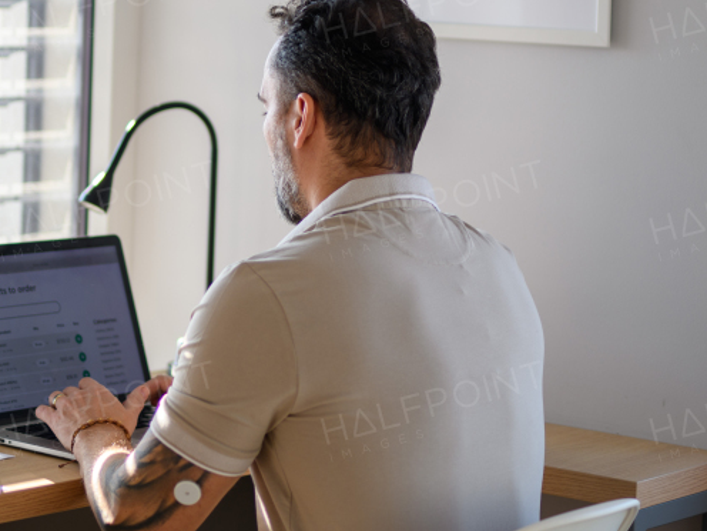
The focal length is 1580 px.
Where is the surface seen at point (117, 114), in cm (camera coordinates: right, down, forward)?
(-47, -30, 309)

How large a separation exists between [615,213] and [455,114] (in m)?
0.33

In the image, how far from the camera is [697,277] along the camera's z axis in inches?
99.7

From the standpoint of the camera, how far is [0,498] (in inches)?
85.0

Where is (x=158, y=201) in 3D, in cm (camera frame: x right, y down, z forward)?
(-39, -13, 312)

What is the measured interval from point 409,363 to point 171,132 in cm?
138

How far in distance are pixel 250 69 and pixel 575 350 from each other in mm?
817

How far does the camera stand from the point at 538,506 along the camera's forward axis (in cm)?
203

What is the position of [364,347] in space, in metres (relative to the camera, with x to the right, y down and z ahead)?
(0.01, 0.09, 1.82)

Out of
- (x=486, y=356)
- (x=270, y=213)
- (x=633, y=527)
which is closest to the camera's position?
(x=486, y=356)

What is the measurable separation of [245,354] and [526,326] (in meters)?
0.39

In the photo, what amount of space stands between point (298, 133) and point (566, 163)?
28.5 inches

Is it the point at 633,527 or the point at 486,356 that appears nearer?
the point at 486,356

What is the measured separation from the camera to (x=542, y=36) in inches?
103

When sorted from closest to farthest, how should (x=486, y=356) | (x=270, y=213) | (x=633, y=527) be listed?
1. (x=486, y=356)
2. (x=633, y=527)
3. (x=270, y=213)

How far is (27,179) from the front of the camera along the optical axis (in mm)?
3007

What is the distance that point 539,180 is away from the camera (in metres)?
2.66

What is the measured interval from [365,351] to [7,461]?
769 millimetres

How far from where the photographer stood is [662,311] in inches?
101

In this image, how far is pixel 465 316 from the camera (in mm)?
1907

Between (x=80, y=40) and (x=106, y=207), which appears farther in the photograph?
(x=80, y=40)

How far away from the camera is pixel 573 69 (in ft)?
8.56

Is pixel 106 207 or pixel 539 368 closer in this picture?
pixel 539 368
